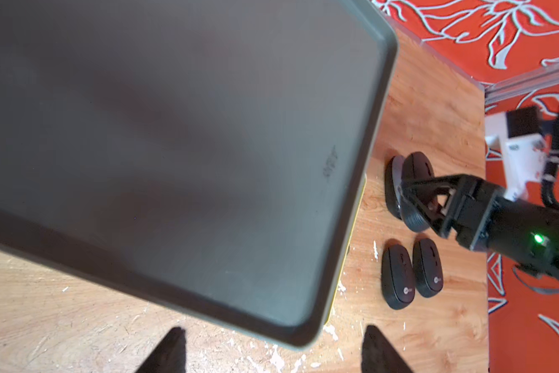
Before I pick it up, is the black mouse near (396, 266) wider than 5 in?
no

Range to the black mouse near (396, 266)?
46.8 cm

